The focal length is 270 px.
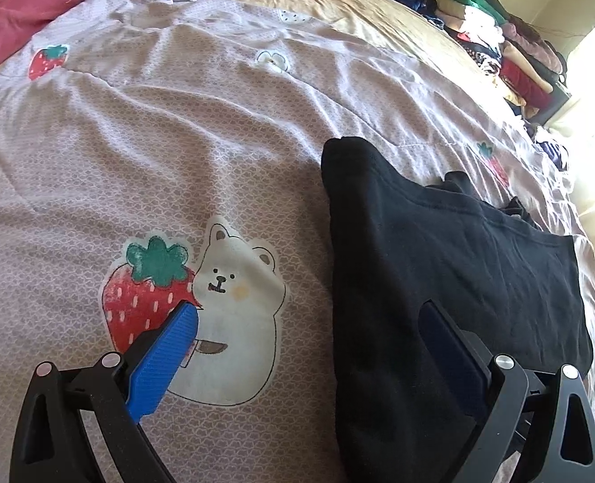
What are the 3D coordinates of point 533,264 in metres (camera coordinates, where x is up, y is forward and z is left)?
(-0.028, 0.210, -0.249)

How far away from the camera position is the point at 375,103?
23.1 cm

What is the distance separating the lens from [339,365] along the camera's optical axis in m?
0.114

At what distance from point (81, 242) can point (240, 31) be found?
10.22 inches

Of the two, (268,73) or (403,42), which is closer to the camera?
(268,73)

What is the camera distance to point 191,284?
4.82 inches

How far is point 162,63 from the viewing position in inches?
6.93

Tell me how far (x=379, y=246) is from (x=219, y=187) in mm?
89

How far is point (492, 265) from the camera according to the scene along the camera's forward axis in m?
0.170

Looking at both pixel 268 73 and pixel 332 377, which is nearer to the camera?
pixel 332 377

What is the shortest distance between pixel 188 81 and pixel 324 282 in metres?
0.179

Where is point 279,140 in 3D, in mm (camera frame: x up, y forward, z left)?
(65, 168, 12)

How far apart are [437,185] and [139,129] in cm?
22.6

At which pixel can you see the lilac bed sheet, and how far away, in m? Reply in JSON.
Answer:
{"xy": [173, 159], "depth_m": 0.144}

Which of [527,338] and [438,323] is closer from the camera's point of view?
[438,323]

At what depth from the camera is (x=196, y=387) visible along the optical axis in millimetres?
104

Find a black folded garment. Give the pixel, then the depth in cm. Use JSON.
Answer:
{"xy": [449, 266], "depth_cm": 14.6}

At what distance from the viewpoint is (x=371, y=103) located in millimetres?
228

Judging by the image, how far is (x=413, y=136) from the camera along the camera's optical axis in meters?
0.230
